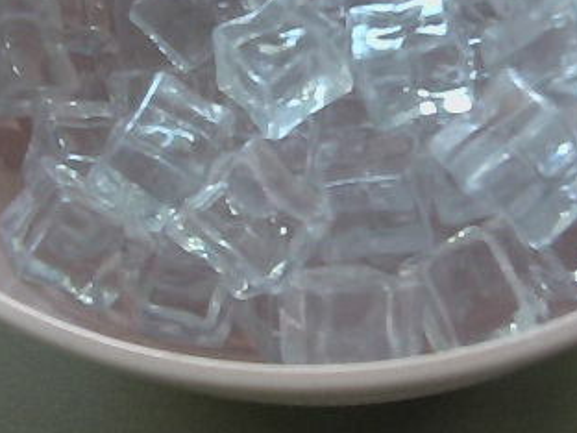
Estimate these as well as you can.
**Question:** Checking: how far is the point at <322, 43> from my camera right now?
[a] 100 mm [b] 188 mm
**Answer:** b

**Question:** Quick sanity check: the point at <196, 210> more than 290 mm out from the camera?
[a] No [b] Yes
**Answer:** a

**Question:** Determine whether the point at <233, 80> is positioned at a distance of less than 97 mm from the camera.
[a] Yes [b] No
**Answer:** b

